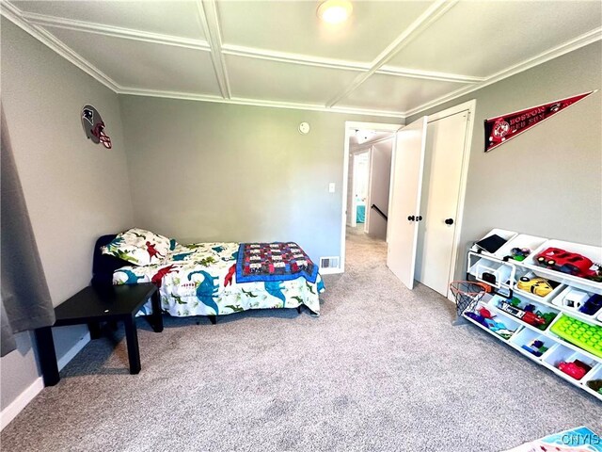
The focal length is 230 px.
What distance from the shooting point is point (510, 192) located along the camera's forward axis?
82.7 inches

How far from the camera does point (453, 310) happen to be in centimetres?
254

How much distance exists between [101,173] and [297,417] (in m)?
2.66

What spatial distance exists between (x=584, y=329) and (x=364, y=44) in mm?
2425

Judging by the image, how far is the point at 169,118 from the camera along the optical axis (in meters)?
2.77

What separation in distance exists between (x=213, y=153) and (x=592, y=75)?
3.35 meters

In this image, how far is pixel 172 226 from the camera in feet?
9.85

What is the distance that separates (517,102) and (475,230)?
118 cm

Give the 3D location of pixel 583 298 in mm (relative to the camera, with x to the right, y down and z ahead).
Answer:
(1922, 496, 1598)

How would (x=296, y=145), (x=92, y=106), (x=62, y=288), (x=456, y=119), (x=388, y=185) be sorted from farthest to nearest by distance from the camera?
(x=388, y=185) > (x=296, y=145) > (x=456, y=119) > (x=92, y=106) > (x=62, y=288)

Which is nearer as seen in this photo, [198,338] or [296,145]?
[198,338]

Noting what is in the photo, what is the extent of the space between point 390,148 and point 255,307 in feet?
16.2

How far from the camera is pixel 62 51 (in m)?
1.78

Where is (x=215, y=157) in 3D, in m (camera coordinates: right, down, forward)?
(-1.07, -0.86, 2.96)

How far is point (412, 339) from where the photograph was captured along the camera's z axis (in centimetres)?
207

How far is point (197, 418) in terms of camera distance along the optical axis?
4.45ft

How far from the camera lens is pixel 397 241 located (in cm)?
343

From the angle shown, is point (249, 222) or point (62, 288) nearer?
point (62, 288)

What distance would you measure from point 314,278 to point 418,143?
2.02 meters

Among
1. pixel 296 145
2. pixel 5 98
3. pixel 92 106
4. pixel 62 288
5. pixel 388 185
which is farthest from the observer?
pixel 388 185

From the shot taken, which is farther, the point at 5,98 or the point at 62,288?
the point at 62,288

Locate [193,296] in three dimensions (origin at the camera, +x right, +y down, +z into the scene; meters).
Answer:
(-0.99, 0.65, 2.17)

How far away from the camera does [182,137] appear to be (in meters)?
2.83
